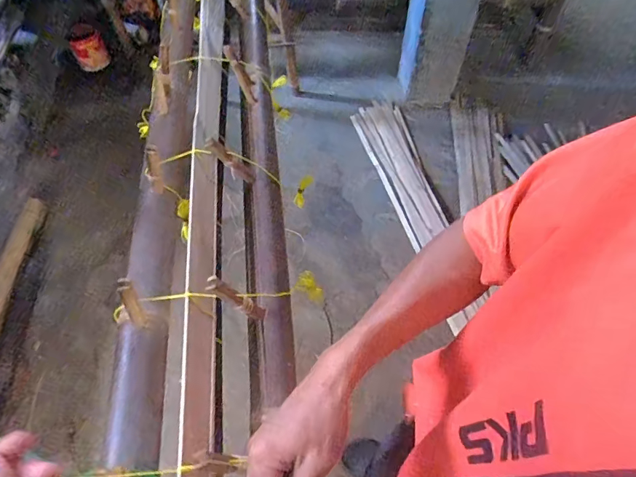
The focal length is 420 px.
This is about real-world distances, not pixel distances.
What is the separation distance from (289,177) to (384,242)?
1.679ft

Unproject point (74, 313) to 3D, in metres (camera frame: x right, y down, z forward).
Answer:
(-0.783, 0.242, 1.346)

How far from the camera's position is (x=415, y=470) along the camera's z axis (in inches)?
15.73

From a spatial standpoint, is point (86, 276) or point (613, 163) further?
point (86, 276)

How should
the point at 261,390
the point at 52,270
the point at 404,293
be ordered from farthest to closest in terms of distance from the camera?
1. the point at 52,270
2. the point at 261,390
3. the point at 404,293

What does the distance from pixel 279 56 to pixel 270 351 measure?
5.146 ft

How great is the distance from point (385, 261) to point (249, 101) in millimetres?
930

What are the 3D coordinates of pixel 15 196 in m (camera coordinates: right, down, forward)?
(-1.027, -0.142, 1.422)

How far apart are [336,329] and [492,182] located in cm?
86.3

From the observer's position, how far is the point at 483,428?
0.314 metres

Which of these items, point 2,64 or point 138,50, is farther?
point 138,50

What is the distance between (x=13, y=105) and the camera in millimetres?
1555

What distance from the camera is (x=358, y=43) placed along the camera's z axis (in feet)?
5.179

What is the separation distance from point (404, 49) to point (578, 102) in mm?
626

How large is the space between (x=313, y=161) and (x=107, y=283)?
86.3 centimetres

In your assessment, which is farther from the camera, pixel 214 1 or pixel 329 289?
pixel 329 289

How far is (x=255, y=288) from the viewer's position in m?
0.464

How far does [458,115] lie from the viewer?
1605 mm

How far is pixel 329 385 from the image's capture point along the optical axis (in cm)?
31.1

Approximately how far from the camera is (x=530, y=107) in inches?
60.14

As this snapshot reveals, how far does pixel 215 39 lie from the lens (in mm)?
705

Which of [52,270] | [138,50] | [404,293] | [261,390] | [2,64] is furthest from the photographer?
[138,50]

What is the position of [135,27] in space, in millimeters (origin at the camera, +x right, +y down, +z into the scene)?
(-835, -968, 1918)
